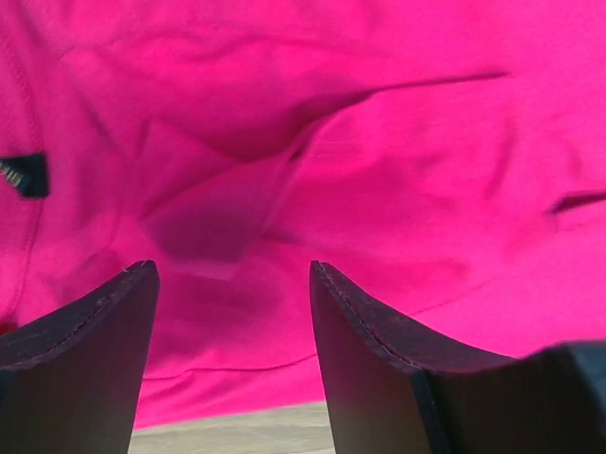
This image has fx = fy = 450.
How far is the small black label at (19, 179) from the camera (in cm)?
16.6
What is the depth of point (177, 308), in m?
0.185
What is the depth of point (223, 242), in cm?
17.6
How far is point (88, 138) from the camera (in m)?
0.160
